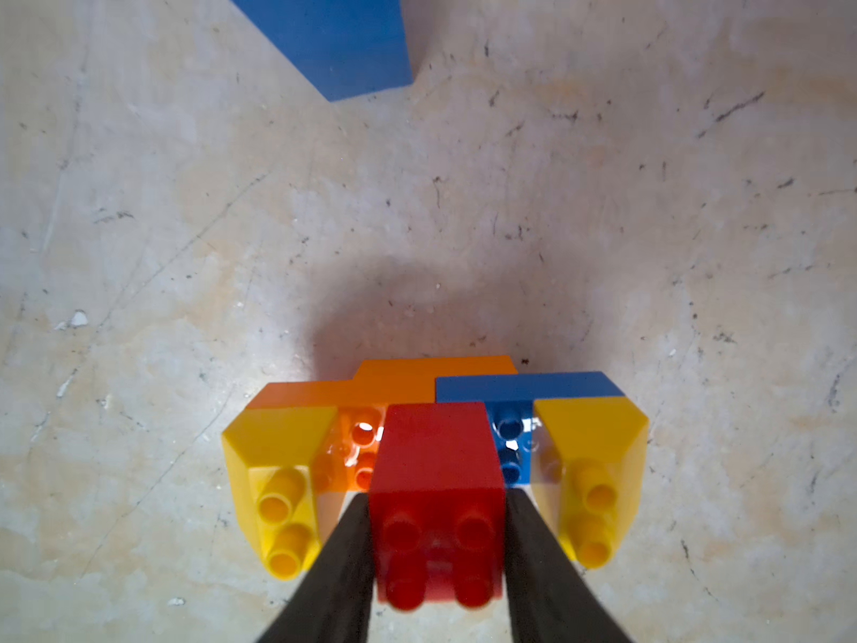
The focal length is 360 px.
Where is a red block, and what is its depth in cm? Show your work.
Location: (438, 480)
Edges: (370, 508), (504, 504)
Apparent size = √((504 - 370)² + (508 - 504)²) = 134 px
Actual size ≈ 3.0 cm
Depth = focal length × actual size / apparent size = 360 × 3.0 / 134 = 8.1 cm
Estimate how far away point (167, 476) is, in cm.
17.0
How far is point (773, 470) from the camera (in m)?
0.177
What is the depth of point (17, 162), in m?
0.137
